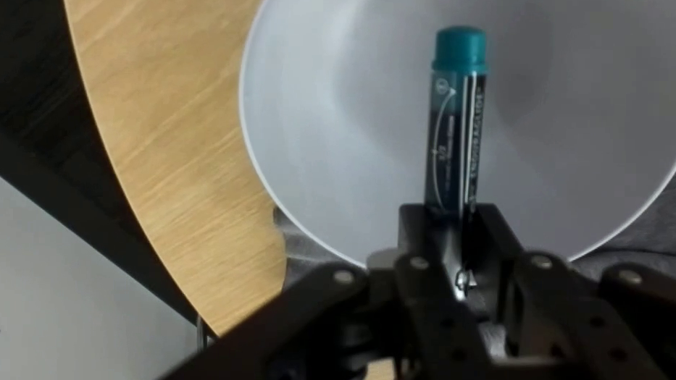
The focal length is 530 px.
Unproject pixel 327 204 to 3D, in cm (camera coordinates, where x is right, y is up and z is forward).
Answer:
(-0.5, -0.7, 24.9)

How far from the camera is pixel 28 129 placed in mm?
1306

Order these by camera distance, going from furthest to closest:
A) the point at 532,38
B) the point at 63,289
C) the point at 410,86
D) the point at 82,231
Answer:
the point at 82,231 > the point at 63,289 > the point at 410,86 > the point at 532,38

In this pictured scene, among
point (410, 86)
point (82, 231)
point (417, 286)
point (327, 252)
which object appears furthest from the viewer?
point (82, 231)

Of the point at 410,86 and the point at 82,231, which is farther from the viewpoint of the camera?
the point at 82,231

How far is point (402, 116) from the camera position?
0.268 metres

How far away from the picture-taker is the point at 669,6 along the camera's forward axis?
175 millimetres

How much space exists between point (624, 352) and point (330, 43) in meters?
0.185

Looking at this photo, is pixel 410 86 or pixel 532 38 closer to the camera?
pixel 532 38

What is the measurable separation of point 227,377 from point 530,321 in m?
0.063

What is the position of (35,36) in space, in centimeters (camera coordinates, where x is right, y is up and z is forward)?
(-65.2, 33.1, 115.6)

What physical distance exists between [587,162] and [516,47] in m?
0.061

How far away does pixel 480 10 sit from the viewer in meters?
0.233

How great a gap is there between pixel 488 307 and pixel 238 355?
75 mm

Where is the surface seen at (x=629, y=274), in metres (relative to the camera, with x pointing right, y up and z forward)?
(0.065, -0.019, 0.118)

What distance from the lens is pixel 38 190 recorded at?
1.283 m

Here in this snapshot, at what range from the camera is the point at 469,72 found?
14.5 centimetres

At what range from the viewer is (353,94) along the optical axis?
25.9 cm

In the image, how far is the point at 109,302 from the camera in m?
1.272

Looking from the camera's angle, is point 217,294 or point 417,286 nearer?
point 417,286

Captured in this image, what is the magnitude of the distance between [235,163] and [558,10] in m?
0.186

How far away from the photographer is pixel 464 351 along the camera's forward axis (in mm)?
89

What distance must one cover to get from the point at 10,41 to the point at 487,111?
4.051 ft
